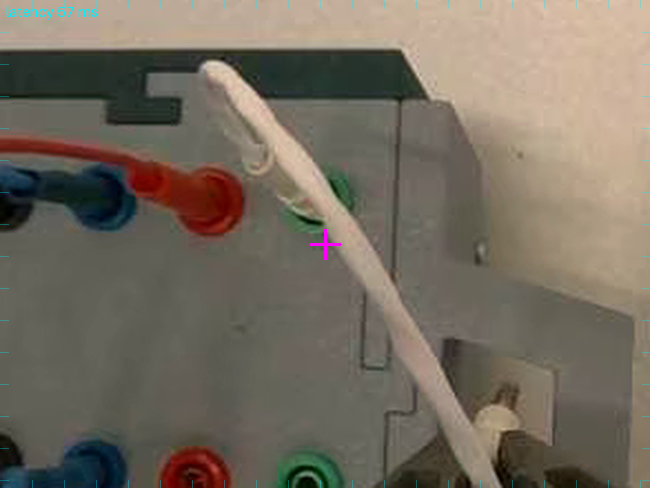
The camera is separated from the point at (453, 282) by 0.184 m.
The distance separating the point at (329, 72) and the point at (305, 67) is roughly 0.005 m.
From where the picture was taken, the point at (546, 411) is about 0.189 m away.
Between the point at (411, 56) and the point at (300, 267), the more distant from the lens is the point at (411, 56).
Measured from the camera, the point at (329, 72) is 0.196 m away.
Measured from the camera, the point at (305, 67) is 0.197 m away.
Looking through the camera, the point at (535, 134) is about 0.267 m away.
